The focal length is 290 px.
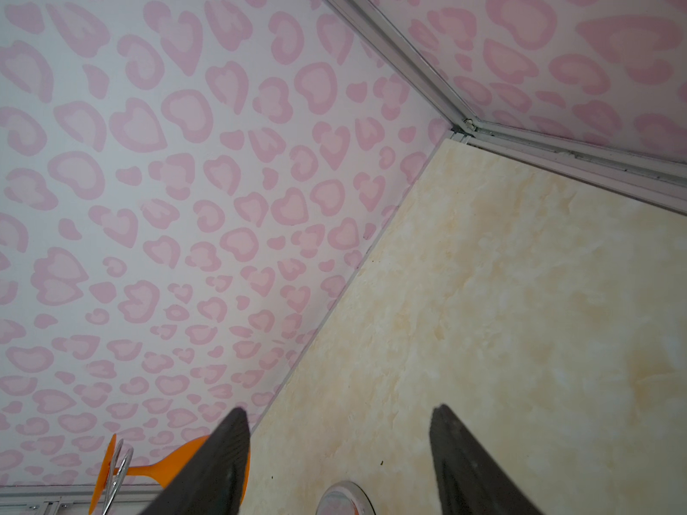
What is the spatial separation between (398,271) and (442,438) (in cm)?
45.3

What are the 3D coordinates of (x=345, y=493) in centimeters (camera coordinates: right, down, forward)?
(0.2, 33.6, 43.6)

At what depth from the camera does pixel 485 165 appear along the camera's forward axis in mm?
451

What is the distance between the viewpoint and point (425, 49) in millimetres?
447

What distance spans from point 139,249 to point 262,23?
41.1cm

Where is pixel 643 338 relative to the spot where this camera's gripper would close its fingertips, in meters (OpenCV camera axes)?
(0.262, 0.014, 0.161)

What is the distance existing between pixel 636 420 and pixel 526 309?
122 mm

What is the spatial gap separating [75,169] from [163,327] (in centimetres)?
31.9

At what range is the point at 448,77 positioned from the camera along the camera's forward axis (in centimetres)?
48.1

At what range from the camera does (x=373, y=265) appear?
23.55 inches

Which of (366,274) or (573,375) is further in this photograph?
(366,274)

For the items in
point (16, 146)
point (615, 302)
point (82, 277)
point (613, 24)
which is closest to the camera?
point (613, 24)

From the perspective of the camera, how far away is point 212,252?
55.9 cm

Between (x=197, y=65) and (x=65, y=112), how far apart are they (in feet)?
0.648

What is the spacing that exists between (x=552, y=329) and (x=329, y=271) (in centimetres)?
43.0

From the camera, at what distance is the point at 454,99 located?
52.3cm

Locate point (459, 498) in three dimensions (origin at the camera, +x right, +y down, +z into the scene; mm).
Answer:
(30, 59, 76)

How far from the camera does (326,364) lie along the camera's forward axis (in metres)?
0.614

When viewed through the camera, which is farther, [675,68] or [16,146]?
[16,146]

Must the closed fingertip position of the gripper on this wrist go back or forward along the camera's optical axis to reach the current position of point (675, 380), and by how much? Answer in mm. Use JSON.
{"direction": "forward", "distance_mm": 139}

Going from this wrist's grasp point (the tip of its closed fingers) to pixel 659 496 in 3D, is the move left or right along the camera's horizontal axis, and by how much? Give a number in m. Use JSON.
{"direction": "right", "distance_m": 0.240}

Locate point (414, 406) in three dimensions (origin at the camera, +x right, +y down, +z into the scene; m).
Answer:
(0.100, 0.198, 0.410)

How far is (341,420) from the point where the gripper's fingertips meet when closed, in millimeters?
482

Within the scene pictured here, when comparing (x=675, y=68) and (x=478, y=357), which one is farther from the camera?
(x=478, y=357)

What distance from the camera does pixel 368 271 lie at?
60.4 cm

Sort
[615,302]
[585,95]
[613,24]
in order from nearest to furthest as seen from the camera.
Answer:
1. [613,24]
2. [615,302]
3. [585,95]

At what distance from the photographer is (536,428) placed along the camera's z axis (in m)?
0.293
